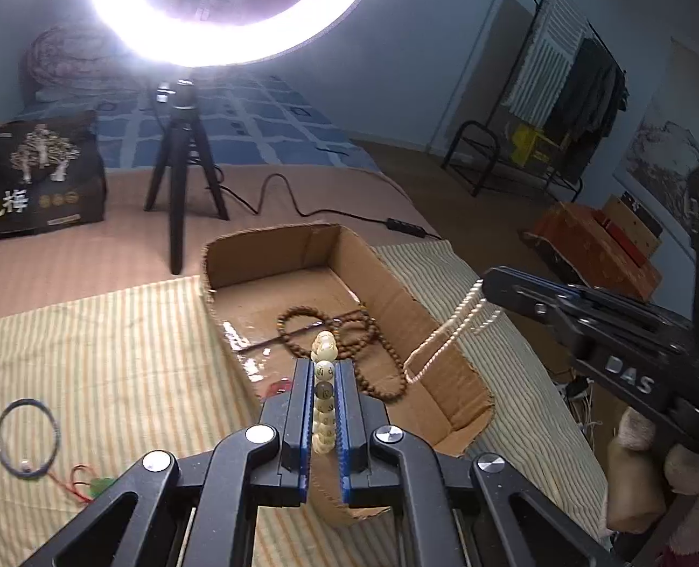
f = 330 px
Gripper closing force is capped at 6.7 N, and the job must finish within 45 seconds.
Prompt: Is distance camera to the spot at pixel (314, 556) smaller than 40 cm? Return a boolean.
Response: True

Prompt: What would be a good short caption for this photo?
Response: Robot grippers handling beaded jewelry

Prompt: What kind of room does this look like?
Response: It looks like a bedroom, with a bed and a clothes rack in the background.

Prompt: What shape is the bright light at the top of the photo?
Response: A ring

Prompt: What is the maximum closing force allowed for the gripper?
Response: 6.7 N

